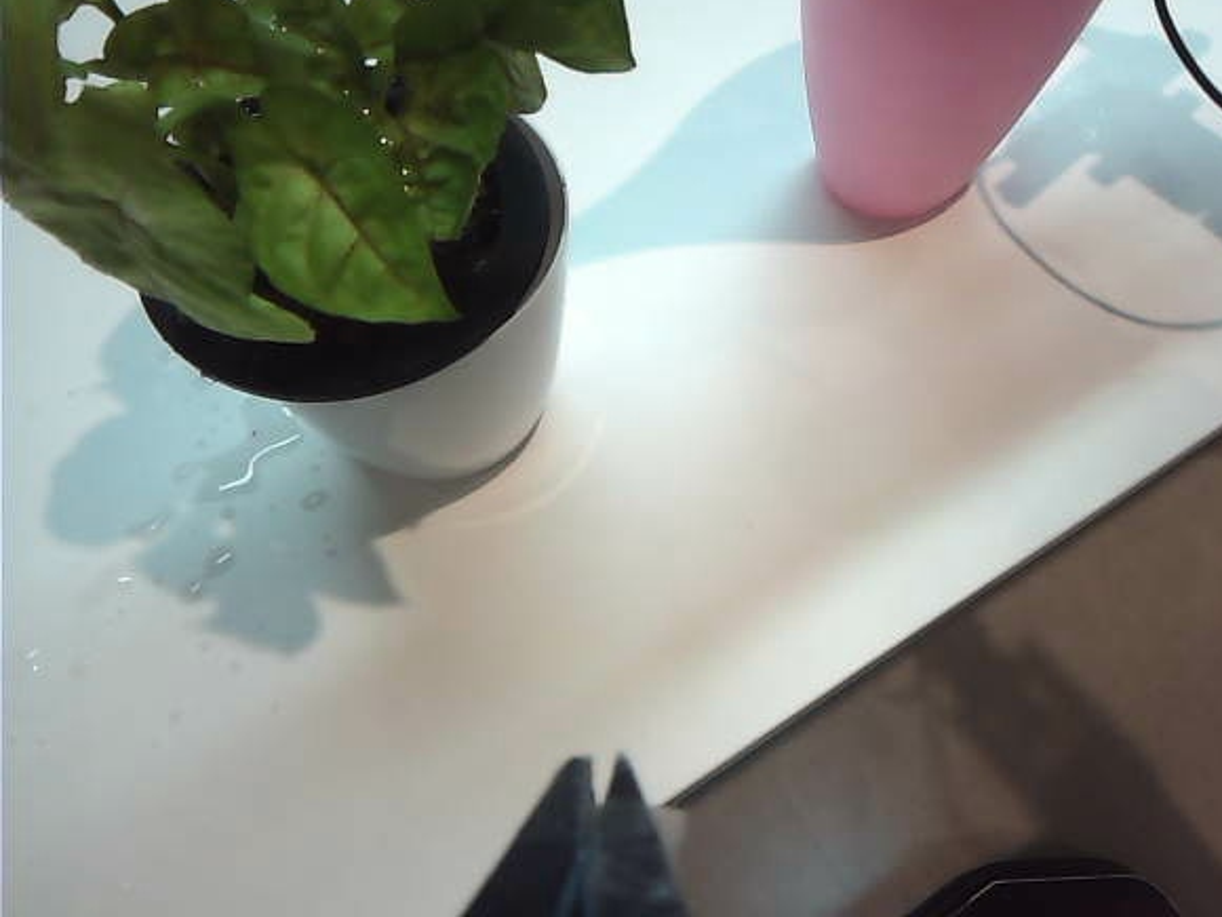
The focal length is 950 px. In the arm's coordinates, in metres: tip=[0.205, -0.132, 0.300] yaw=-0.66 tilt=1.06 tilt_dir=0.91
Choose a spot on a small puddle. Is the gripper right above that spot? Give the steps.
Small puddle: pixel (239, 481)
Going straight down, the gripper lands: below the picture
Offset right in the picture ≈ -0.189 m
Offset up in the picture ≈ 0.174 m
Picture right, in the arm's axes = (cos(yaw), sin(yaw)) = (cos(-0.66), sin(-0.66)) = (0.790, -0.613)
Picture up, in the arm's axes = (-sin(yaw), cos(yaw)) = (0.613, 0.790)
Move = offset right · picture right + offset up · picture up = -0.189 · (0.790, -0.613) + 0.174 · (0.613, 0.790) = (-0.043, 0.253) m
New position = tip + move = (0.205, -0.132) + (-0.043, 0.253) = (0.162, 0.121) m
Length of the move = √((-0.043)² + 0.253²) = 0.257 m
Lined up (within 0.02 m)? 0.257 ≥ 0.02, so no
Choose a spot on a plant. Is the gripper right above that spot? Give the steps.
Plant: pixel (340, 222)
Going straight down, the gripper lands: below the picture
Offset right in the picture ≈ -0.080 m
Offset up in the picture ≈ 0.145 m
Picture right, in the arm's axes = (cos(yaw), sin(yaw)) = (cos(-0.66), sin(-0.66)) = (0.790, -0.613)
Picture up, in the arm's axes = (-sin(yaw), cos(yaw)) = (0.613, 0.790)
Move = offset right · picture right + offset up · picture up = -0.080 · (0.790, -0.613) + 0.145 · (0.613, 0.790) = (0.026, 0.164) m
New position = tip + move = (0.205, -0.132) + (0.026, 0.164) = (0.231, 0.032) m
Length of the move = √(0.026² + 0.164²) = 0.166 m
Lined up (within 0.02 m)? 0.166 ≥ 0.02, so no
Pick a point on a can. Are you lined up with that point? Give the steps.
Can: pixel (949, 53)
Going straight down, the gripper lands: below the picture
Offset right in the picture ≈ 0.104 m
Offset up in the picture ≈ 0.303 m
Picture right, in the arm's axes = (cos(yaw), sin(yaw)) = (cos(-0.66), sin(-0.66)) = (0.790, -0.613)
Picture up, in the arm's axes = (-sin(yaw), cos(yaw)) = (0.613, 0.790)
Move = offset right · picture right + offset up · picture up = 0.104 · (0.790, -0.613) + 0.303 · (0.613, 0.790) = (0.268, 0.176) m
New position = tip + move = (0.205, -0.132) + (0.268, 0.176) = (0.473, 0.044) m
Length of the move = √(0.268² + 0.176²) = 0.321 m
Lined up (within 0.02 m)? 0.321 ≥ 0.02, so no
